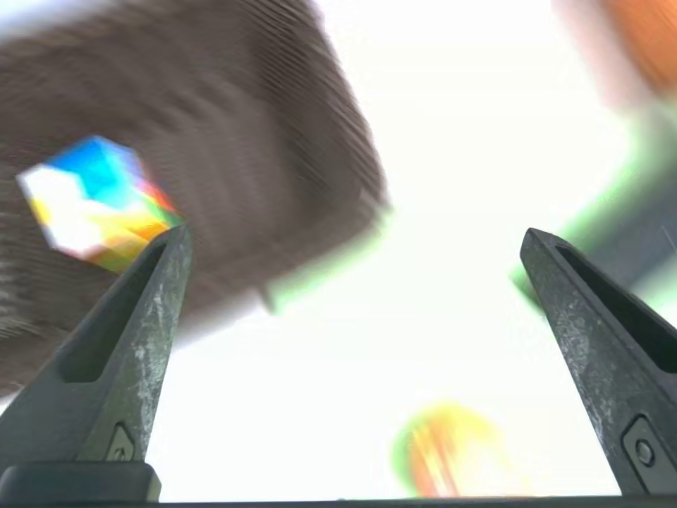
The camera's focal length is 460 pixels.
- Please compute the straight-line distance between the spot at (x=413, y=248) and the cube at (x=95, y=204).
(A) 4.6 cm
(B) 21.5 cm
(C) 9.9 cm
- (B)
- Estimate depth: the spot at (x=126, y=154).
(A) 34.8 cm
(B) 23.9 cm
- (A)
- Need the closer of the spot at (x=284, y=336) and the cube at (x=95, y=204) to the camera.
(A) the spot at (x=284, y=336)
(B) the cube at (x=95, y=204)
- (B)
- Range to the spot at (x=413, y=248)?
(A) 64.2 cm
(B) 33.5 cm
(C) 123.1 cm
- (B)
